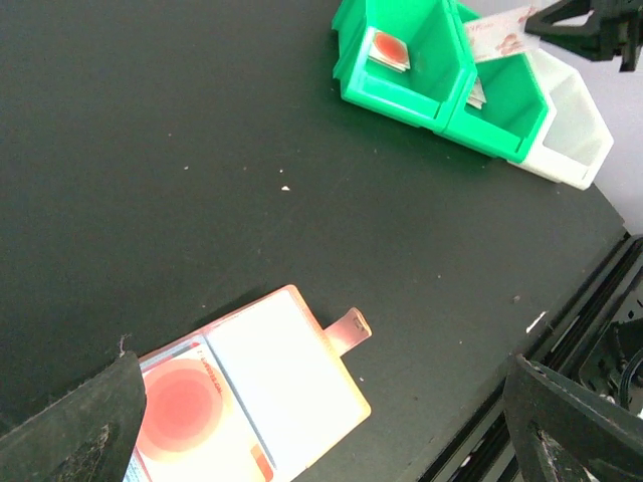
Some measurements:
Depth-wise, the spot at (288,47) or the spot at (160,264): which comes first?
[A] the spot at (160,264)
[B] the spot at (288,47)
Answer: [A]
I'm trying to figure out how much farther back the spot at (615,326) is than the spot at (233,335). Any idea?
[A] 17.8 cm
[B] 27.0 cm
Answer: [A]
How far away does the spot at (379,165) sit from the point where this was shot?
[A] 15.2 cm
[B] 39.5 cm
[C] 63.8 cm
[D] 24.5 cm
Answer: [B]
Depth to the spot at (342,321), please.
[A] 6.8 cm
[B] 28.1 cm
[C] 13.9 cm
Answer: [B]
